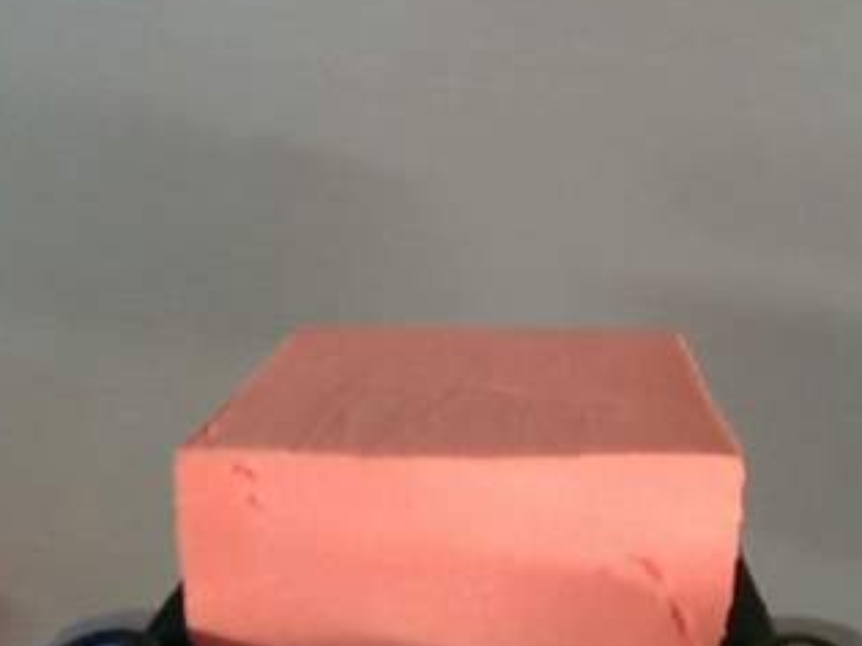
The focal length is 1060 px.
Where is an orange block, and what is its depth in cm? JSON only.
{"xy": [461, 535], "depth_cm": 11.6}
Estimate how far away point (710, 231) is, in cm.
31.4
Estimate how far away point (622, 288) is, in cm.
32.0
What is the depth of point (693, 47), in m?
0.31
